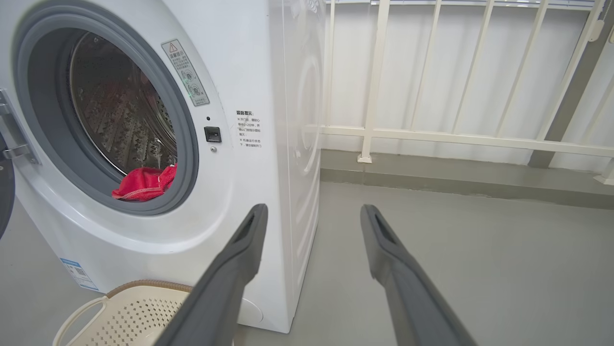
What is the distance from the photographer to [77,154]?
0.448 m

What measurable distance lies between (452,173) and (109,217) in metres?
1.321

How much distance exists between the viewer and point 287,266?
0.432 metres

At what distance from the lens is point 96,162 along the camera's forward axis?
0.482 m

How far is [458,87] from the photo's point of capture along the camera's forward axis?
1073 millimetres

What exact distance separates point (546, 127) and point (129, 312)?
1665 millimetres

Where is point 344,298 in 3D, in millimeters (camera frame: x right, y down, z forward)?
(104, 289, 631)

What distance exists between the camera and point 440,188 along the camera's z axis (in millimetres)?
1121

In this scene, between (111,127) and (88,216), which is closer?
(88,216)

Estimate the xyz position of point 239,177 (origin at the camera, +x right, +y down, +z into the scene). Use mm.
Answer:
(-95, -20, 334)

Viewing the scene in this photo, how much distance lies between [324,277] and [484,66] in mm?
1138

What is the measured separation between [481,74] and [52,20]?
4.522ft

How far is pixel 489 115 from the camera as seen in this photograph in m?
1.087

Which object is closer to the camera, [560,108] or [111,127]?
[111,127]

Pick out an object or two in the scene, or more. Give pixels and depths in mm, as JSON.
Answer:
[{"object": "white railing", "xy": [455, 139], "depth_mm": 1135}]

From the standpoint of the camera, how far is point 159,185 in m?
0.472

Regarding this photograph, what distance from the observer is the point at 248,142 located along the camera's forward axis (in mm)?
306

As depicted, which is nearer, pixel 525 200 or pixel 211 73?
pixel 211 73
